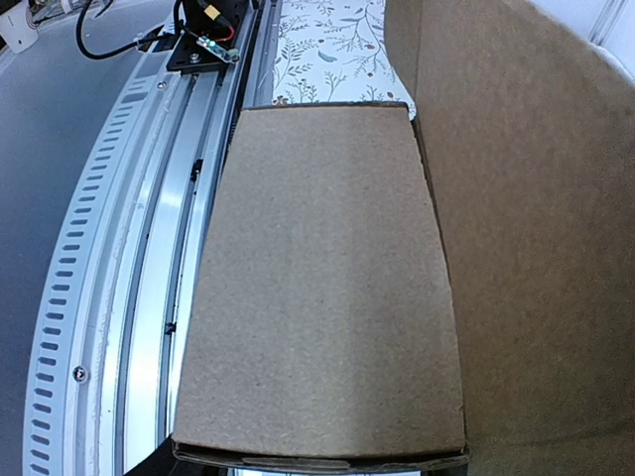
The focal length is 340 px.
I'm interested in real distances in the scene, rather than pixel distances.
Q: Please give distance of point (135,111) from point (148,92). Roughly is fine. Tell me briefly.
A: Close to 29 millimeters.
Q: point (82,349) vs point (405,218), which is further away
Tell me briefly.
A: Point (82,349) is further.
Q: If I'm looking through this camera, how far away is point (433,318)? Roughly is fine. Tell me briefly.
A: The camera is 64 millimeters from point (433,318).
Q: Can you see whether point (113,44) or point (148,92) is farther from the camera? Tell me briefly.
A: Probably point (113,44).
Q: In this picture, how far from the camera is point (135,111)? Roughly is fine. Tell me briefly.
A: I'd say 283 millimeters.
